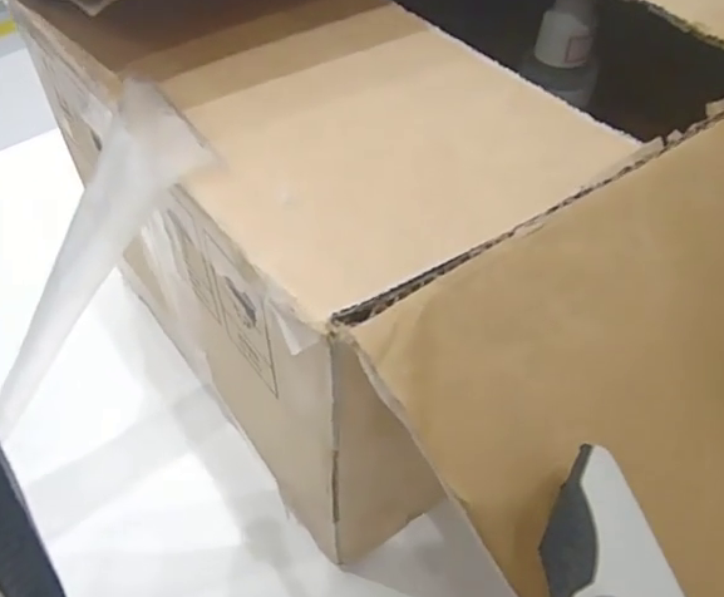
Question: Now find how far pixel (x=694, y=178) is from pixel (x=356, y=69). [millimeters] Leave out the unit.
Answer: 107

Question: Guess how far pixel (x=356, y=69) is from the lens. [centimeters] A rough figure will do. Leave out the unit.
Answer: 21

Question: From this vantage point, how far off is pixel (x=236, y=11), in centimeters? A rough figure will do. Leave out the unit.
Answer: 25

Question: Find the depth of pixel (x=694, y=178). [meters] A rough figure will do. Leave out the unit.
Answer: 0.16

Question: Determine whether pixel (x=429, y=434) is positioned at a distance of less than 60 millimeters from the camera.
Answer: nope

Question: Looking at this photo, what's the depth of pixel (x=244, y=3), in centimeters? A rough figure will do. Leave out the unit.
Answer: 25

